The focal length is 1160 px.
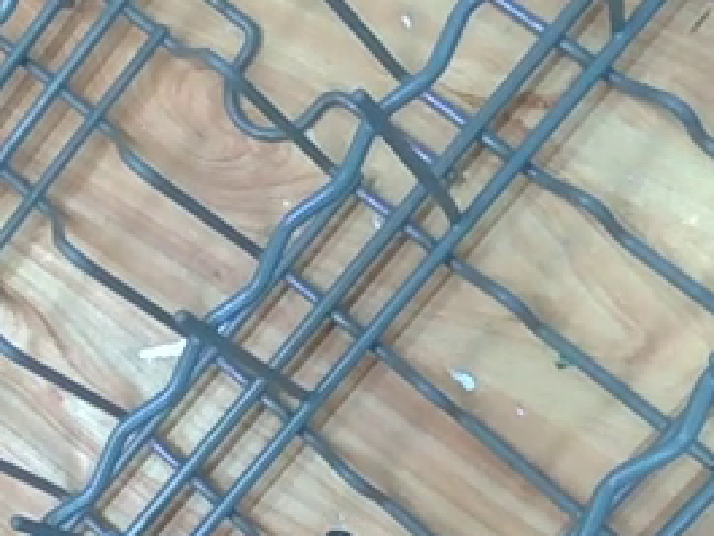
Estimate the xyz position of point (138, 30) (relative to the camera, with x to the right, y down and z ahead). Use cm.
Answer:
(-6.3, -6.8, 33.8)

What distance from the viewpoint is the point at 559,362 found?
306 mm

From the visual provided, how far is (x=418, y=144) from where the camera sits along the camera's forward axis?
1.043 feet

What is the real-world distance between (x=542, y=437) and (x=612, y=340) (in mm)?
29

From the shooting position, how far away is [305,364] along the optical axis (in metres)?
0.315

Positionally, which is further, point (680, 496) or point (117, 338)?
point (117, 338)

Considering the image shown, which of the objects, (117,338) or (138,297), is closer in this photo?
(138,297)

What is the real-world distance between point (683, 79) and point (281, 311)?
112 millimetres

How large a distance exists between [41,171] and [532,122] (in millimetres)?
135

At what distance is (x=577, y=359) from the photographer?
30.2 cm

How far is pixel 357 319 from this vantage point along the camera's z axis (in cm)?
31.6

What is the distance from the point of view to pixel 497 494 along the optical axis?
0.304 metres

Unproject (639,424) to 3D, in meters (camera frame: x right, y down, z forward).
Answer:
(0.066, 0.039, 0.302)

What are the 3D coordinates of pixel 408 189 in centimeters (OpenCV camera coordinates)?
(1.2, -2.0, 31.9)

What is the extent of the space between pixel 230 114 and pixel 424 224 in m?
0.061

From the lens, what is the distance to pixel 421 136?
12.63 inches

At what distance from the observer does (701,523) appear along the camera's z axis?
0.972 feet

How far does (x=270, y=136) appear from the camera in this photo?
323 mm

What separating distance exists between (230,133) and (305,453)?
9.1 centimetres

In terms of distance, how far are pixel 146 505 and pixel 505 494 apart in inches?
3.67
